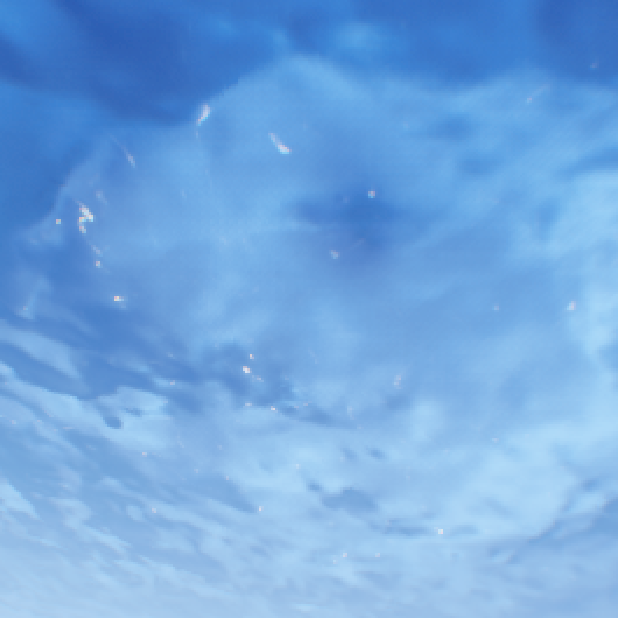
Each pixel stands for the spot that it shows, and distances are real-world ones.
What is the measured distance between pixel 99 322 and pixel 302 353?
12.3 feet

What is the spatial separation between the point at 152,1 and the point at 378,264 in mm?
4730

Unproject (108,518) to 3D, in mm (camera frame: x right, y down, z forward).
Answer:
(-6479, 6768, 22726)

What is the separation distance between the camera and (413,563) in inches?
863

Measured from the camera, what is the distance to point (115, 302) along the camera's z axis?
1284cm

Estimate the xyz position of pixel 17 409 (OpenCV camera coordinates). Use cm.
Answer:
(-694, 240, 1694)

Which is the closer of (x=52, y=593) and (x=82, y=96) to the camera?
(x=82, y=96)

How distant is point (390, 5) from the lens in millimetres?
8078

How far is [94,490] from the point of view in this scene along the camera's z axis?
20.8 meters

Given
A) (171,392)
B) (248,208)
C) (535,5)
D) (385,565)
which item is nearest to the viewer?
(535,5)

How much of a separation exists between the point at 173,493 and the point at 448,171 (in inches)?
532

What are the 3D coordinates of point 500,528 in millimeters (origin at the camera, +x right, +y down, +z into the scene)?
(4759, 5613, 18752)

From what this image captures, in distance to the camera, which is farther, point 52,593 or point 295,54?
point 52,593

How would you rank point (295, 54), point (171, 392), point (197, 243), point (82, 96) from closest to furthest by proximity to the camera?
point (295, 54)
point (82, 96)
point (197, 243)
point (171, 392)

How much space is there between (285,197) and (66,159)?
9.90 ft

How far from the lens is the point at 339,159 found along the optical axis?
973 cm

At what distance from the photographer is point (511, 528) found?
18641mm

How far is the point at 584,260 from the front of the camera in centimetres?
1066

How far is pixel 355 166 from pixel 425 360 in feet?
14.6

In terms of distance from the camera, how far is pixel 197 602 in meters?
30.5

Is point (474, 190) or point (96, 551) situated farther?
point (96, 551)

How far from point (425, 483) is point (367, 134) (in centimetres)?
1014

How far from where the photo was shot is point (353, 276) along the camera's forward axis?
453 inches
